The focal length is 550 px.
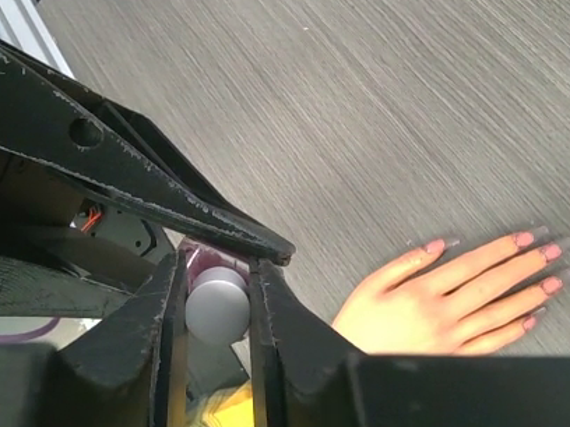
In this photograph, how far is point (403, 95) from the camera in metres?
0.44

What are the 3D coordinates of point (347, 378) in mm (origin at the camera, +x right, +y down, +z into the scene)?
(4, 10, 34)

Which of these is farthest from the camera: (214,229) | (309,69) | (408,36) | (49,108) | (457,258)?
(309,69)

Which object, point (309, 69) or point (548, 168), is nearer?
point (548, 168)

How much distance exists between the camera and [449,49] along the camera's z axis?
42.8 cm

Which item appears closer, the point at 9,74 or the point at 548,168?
the point at 9,74

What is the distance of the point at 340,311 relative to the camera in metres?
0.42

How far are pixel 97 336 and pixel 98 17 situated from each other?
1.836ft

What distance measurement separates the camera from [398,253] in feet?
1.41

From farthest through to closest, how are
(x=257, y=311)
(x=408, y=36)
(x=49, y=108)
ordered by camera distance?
(x=408, y=36) → (x=49, y=108) → (x=257, y=311)

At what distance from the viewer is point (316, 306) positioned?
0.45m

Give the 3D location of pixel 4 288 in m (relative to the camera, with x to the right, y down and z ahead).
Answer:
(-0.073, 0.020, 0.136)

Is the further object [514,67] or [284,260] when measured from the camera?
[514,67]

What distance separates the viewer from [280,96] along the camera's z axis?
1.566 feet

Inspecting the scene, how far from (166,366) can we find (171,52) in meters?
0.49

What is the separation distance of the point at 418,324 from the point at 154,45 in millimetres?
361

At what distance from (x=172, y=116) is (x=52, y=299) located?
0.39 m

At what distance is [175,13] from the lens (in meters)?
0.53

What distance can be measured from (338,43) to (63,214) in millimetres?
347

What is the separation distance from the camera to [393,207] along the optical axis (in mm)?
434

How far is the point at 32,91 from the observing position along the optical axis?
4.83 inches

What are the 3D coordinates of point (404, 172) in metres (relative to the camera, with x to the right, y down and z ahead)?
(0.091, -0.032, 0.433)

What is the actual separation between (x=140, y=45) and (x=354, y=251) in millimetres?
300
